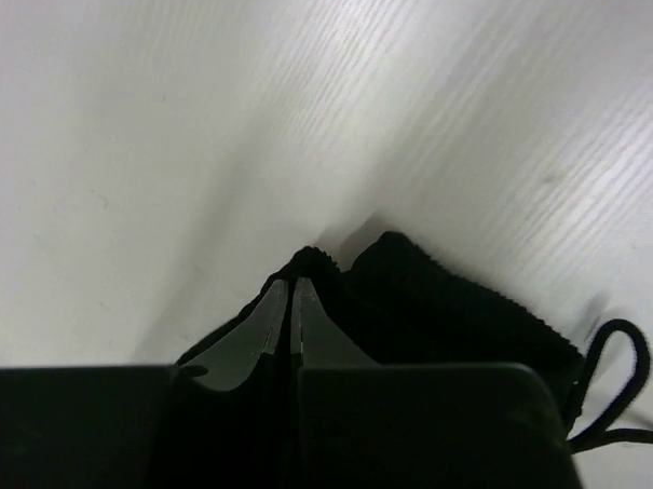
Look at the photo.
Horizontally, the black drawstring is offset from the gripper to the right.
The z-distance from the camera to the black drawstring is 18.0 centimeters.
